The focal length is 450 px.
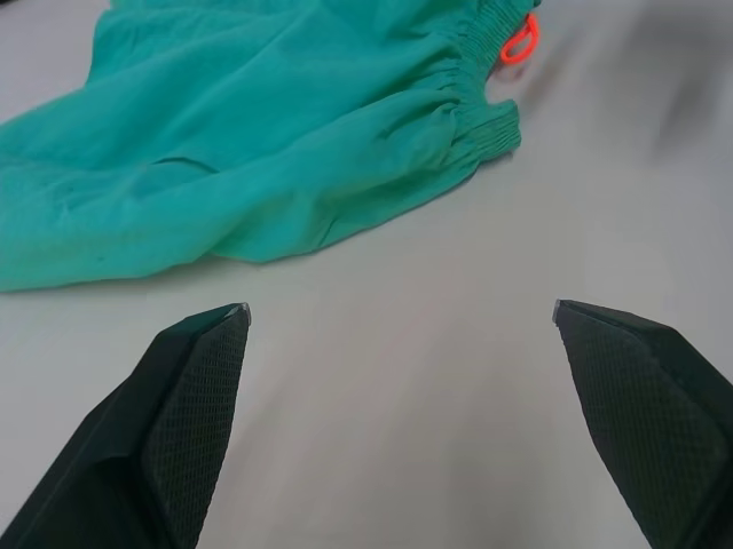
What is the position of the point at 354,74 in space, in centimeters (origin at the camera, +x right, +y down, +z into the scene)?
(-0.6, -10.4, 23.1)

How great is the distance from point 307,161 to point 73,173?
12.6cm

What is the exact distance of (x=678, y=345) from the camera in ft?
0.234

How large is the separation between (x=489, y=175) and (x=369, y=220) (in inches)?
2.68

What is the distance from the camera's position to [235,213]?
190mm

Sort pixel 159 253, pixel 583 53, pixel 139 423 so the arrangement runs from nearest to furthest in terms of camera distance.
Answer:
1. pixel 139 423
2. pixel 159 253
3. pixel 583 53

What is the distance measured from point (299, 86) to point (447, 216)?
101 mm

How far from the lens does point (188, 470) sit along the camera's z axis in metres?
0.068

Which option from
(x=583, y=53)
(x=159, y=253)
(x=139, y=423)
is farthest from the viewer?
(x=583, y=53)

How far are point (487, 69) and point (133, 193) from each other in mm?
198

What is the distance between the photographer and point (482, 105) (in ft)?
0.754

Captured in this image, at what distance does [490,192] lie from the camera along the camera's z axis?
22.4 centimetres

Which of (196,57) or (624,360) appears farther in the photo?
(196,57)

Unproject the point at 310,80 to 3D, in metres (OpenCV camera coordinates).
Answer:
(-0.028, -0.100, 0.229)

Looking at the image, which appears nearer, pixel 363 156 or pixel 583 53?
pixel 363 156

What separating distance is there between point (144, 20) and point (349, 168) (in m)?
0.201

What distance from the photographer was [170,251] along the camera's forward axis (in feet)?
0.631

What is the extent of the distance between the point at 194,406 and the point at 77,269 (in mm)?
163

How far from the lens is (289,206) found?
197 mm

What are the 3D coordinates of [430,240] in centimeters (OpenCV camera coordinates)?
(2.9, -1.6, 21.0)

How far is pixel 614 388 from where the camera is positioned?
0.262 feet

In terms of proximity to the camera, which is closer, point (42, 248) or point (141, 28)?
point (42, 248)

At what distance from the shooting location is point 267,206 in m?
0.194
